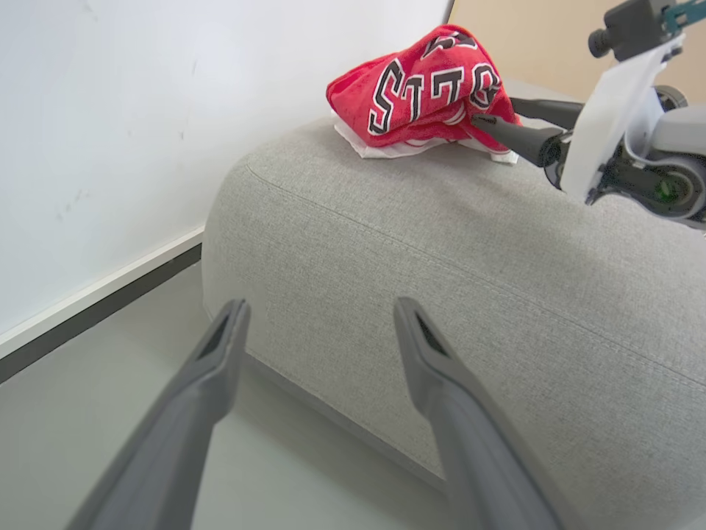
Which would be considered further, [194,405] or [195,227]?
[195,227]

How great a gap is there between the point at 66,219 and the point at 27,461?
0.298 m

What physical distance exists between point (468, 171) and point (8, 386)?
2.081 feet

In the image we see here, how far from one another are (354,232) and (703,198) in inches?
8.89

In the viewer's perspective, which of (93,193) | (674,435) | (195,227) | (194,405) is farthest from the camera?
(195,227)

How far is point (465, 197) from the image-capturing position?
35.2 centimetres

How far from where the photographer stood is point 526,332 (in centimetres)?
29.2

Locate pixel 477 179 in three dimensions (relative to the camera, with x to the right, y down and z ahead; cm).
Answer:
(12.4, -8.5, 37.7)

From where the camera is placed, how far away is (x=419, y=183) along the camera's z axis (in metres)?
0.358

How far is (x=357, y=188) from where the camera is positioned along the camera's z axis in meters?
0.346

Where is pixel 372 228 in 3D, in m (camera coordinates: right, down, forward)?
(0.017, -0.032, 0.327)

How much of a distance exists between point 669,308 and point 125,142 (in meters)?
0.618

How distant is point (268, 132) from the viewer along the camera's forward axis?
758mm

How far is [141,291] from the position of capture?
23.37 inches

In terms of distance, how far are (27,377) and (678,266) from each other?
75.9cm

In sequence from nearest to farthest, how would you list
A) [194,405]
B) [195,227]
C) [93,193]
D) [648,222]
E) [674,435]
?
[194,405], [674,435], [648,222], [93,193], [195,227]

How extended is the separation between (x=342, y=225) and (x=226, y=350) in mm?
256

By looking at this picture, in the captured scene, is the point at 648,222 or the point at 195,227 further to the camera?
the point at 195,227

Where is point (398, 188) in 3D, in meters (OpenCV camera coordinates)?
(0.042, -0.072, 0.350)

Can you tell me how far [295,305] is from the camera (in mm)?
359

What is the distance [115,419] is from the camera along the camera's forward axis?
42.5 cm

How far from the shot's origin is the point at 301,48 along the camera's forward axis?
0.736 meters
